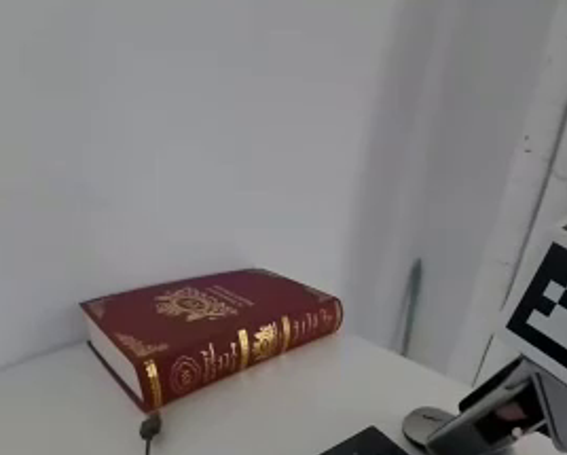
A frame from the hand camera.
Question: Is the spot at pixel <257, 206> at less than 50 inches from the camera? True or false?
Answer: True

Question: Is the spot at pixel <312, 81> at less than 42 inches from the camera? True or false?
Answer: True

Question: Is the spot at pixel <494, 356> at less than 9 inches from the camera? True or false?
Answer: False

Question: Is the spot at pixel <432, 282> at less than 20 inches from the camera? True or false?
Answer: False

